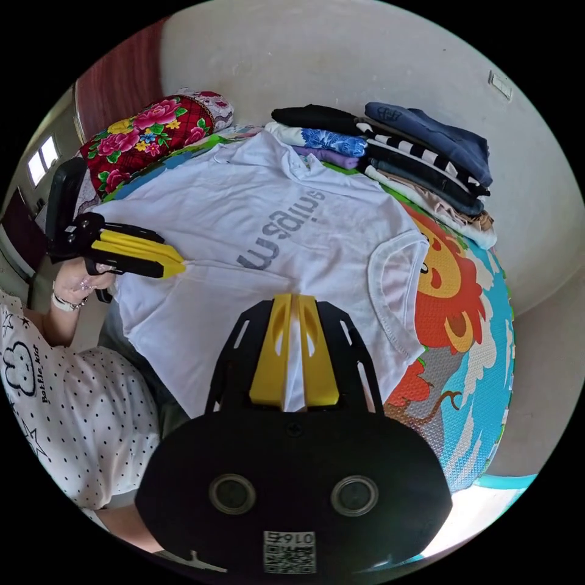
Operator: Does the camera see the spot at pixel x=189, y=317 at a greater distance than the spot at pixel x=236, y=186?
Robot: No
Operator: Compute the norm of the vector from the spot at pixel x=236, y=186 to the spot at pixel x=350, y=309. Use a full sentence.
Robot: As the crow flies, the spot at pixel x=236, y=186 to the spot at pixel x=350, y=309 is 34.3cm.
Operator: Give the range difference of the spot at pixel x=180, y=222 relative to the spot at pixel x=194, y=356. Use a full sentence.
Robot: The distance from the camera to the spot at pixel x=180, y=222 exceeds that to the spot at pixel x=194, y=356 by 9.3cm.
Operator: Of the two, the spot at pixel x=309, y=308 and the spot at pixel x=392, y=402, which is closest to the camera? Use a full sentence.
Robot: Of the spot at pixel x=392, y=402 and the spot at pixel x=309, y=308, the one nearer the lens is the spot at pixel x=309, y=308.
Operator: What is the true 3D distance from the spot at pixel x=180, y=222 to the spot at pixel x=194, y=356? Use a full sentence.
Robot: The real-world distance between the spot at pixel x=180, y=222 and the spot at pixel x=194, y=356 is approximately 24.8cm.
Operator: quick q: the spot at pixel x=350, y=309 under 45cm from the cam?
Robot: Yes
